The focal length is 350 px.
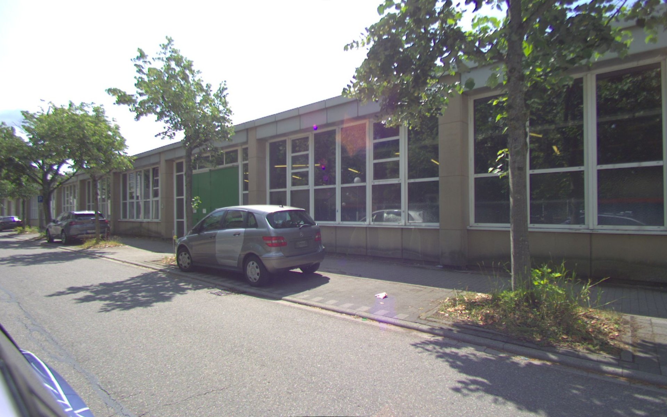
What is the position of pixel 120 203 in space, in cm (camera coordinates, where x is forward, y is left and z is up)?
(2324, 1397, 28)

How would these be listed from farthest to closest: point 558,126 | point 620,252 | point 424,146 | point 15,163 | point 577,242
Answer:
point 15,163 → point 424,146 → point 558,126 → point 577,242 → point 620,252

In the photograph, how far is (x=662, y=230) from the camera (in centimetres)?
621

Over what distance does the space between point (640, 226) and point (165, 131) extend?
11247 mm

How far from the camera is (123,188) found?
2357 cm

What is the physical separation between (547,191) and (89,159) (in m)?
18.5

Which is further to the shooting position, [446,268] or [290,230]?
[446,268]

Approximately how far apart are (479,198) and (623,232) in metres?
2.84

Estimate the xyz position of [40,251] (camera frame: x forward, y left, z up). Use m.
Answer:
(15.42, 12.79, -1.91)

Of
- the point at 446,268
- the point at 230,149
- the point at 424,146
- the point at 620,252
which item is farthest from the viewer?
the point at 230,149

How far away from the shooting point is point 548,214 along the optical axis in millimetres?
7481

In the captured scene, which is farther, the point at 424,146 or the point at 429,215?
the point at 424,146

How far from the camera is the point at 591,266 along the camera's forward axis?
6721 millimetres

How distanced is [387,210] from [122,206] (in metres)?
19.9

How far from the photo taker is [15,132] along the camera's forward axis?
2055cm

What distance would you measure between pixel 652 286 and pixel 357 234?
21.2 feet

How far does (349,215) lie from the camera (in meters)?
12.1

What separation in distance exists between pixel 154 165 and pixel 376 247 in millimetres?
14743

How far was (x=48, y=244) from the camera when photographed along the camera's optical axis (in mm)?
18975

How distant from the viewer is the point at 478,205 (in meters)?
8.47

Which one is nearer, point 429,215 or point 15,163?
point 429,215

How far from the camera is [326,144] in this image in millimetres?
16482

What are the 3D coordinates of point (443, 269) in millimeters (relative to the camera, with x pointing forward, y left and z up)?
(8537, -2833, -1480)
